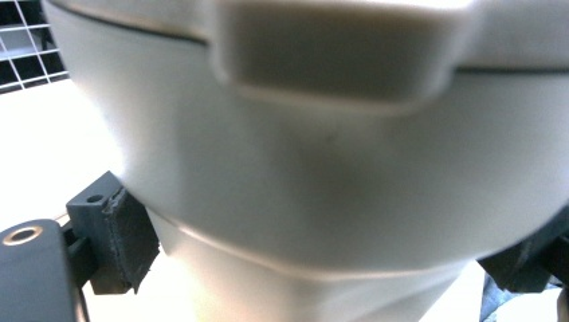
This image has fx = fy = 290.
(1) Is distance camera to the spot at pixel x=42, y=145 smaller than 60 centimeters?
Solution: yes
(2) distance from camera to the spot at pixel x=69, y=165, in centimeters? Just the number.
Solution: 28.8
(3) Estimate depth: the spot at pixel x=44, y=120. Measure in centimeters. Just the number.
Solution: 35.1
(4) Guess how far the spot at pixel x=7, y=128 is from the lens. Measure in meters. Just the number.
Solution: 0.331
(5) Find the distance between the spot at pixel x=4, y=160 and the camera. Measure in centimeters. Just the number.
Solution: 28.6
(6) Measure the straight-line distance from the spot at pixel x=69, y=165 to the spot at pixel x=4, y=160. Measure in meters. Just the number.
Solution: 0.062
